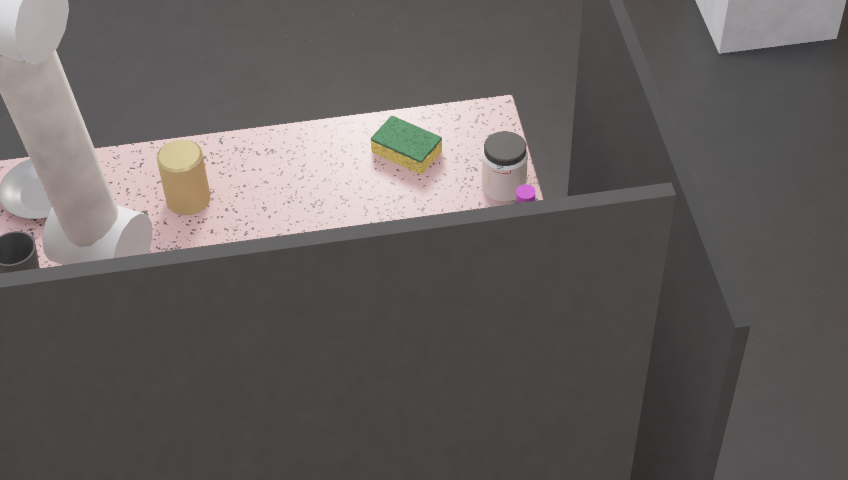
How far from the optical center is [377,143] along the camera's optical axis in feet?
8.115

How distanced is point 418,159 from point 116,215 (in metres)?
0.560

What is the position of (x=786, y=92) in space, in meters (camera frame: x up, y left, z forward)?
(0.364, -0.894, 3.605)

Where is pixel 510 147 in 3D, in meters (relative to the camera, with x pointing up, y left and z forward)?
(0.150, -0.140, 2.364)

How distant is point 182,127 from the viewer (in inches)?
140.43

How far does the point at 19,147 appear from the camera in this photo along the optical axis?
353.3cm

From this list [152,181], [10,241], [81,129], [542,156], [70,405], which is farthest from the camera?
[542,156]

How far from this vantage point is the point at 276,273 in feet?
5.359

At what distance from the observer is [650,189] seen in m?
1.651

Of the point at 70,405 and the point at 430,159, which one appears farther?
the point at 430,159

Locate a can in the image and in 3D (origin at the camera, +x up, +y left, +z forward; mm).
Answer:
(183, 177), at (100, 386, 2344)

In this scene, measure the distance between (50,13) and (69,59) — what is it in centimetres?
204.2

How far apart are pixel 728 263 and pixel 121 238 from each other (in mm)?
1604

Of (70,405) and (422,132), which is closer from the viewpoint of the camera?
(70,405)

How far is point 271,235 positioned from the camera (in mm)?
2383

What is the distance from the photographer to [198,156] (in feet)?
7.713

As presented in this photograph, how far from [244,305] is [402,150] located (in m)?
0.838

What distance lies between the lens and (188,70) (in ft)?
12.144
